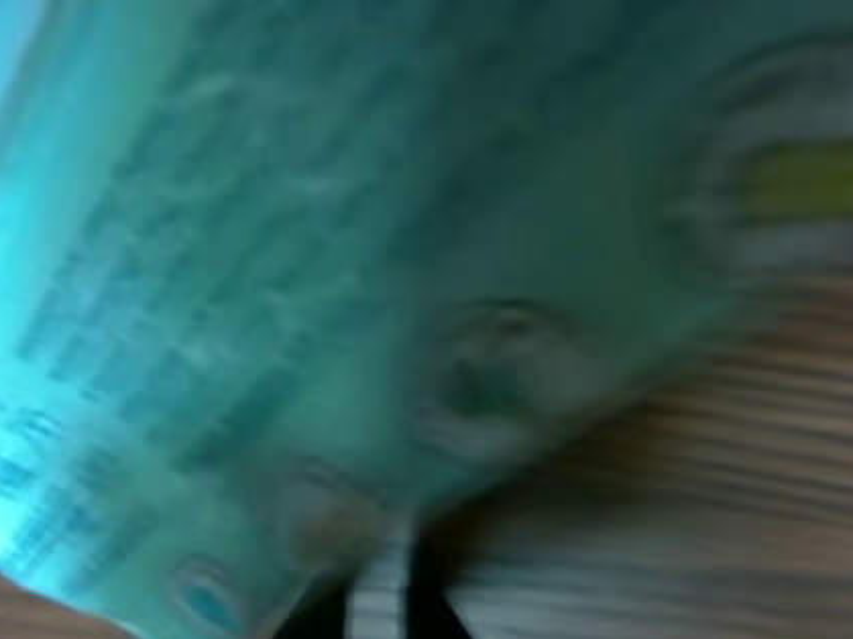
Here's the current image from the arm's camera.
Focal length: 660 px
To center the gripper's aim on the packet at (x=226, y=263), which vertical direction in the camera picture?
Up.
is the packet at (x=226, y=263) left of the jaws
Yep.
